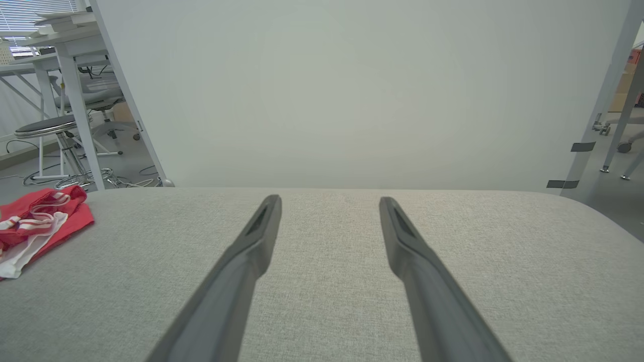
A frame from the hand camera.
Q1. distance from point x=582, y=158 to point x=307, y=257, in inches?
A1. about 25.9 in

Q2. I need to know which of point x=106, y=95 and point x=444, y=220 is farther from the camera.
A2. point x=106, y=95

Q3. Depth reading at point x=479, y=40, in inches?
A3. about 18.6 in

Q4. Who's farther from the camera here, point x=164, y=243 or point x=307, y=257?
A4. point x=164, y=243

Q5. Find the distance between point x=444, y=220 and point x=479, y=40. Measure in inches.
A5. about 15.0 in

Q6. does the camera sit more than 12 in from point x=582, y=158
Return a boolean.
A6. true

Q7. depth of point x=576, y=296
Measure in inches.
A7. about 9.1 in

